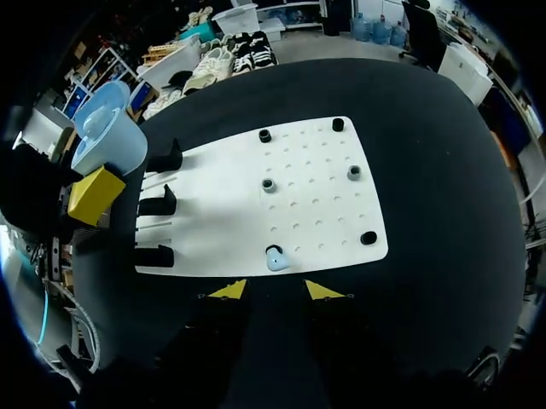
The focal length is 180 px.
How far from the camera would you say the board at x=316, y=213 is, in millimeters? Approximately 154 mm.
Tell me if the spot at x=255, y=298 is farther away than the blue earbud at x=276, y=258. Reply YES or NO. YES.
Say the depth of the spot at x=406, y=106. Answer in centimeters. Approximately 17.3 cm.
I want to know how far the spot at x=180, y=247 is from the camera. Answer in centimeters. Approximately 17.4 cm.
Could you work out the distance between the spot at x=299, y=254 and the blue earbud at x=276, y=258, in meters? Approximately 0.035 m.
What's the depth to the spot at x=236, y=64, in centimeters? Approximately 57.1 cm.
